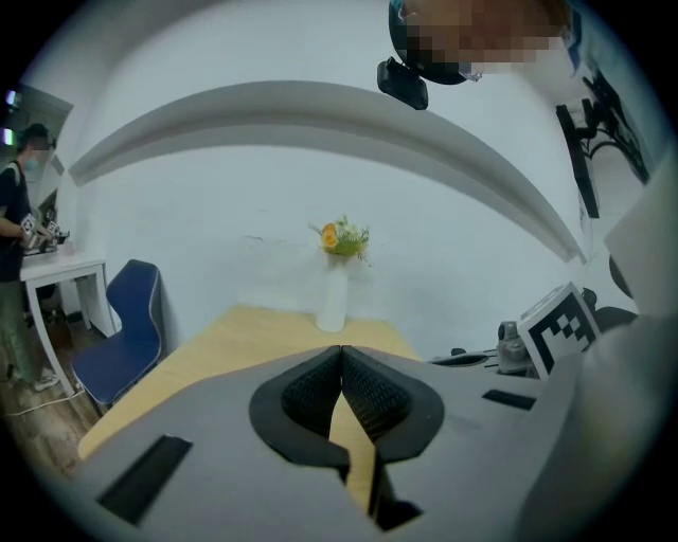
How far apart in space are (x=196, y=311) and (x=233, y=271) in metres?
0.287

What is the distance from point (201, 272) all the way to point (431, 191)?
996mm

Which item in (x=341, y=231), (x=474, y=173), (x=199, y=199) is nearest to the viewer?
(x=341, y=231)

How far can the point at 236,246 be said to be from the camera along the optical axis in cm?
53.2

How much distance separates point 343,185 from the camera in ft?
1.757

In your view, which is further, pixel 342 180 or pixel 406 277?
pixel 406 277

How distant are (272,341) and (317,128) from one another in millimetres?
744

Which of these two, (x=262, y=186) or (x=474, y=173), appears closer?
(x=262, y=186)

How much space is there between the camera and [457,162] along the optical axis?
560 millimetres

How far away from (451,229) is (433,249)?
0.133 meters

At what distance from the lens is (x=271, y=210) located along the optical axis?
52.6 centimetres

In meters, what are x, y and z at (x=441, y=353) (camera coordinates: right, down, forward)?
(0.536, 0.447, 0.699)

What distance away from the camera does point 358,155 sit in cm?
52.2

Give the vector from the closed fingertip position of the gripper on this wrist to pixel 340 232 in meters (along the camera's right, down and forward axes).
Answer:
(-0.004, -0.149, 0.310)

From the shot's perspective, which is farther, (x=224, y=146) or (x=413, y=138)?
(x=413, y=138)

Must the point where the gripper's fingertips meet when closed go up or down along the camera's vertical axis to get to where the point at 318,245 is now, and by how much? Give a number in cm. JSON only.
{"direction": "up", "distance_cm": 13.6}

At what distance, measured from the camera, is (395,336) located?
1.633 feet

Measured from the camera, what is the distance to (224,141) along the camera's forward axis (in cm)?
45.8

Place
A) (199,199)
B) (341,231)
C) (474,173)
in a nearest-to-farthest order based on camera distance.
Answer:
(341,231)
(199,199)
(474,173)

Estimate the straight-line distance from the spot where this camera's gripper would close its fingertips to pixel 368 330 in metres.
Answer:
0.448

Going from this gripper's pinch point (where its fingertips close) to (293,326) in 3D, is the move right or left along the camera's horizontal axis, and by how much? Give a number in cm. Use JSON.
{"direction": "left", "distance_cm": 15.3}

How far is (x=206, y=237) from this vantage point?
1.687ft

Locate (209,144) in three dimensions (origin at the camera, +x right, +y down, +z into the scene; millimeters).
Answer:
(-536, -513, 451)

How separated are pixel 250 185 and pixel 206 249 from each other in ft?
0.993

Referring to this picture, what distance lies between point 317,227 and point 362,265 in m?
0.215

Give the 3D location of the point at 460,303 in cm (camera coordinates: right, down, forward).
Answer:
(59.0, 17.1, 66.2)

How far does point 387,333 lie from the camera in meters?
0.510
